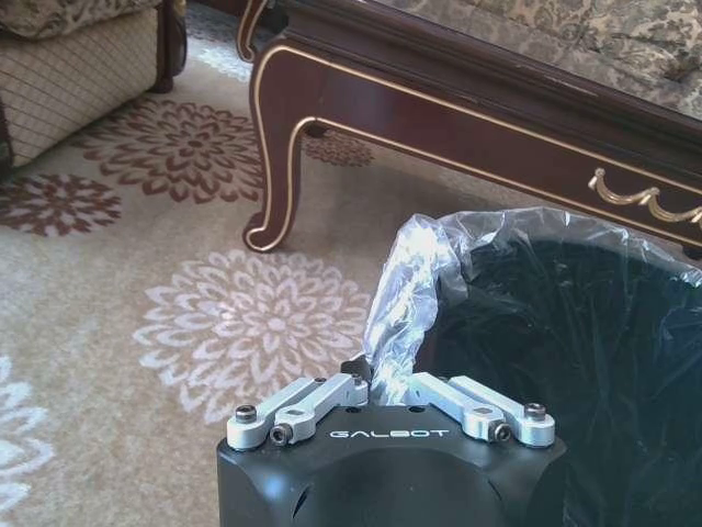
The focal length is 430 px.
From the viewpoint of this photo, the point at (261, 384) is 663mm away.
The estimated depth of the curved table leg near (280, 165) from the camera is 787mm.
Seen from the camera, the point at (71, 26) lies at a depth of 769mm.
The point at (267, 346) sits 724mm from the camera.
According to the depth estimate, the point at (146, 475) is 520mm from the camera.
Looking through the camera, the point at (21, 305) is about 643mm away.
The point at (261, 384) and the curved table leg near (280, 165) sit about 387mm from each other.
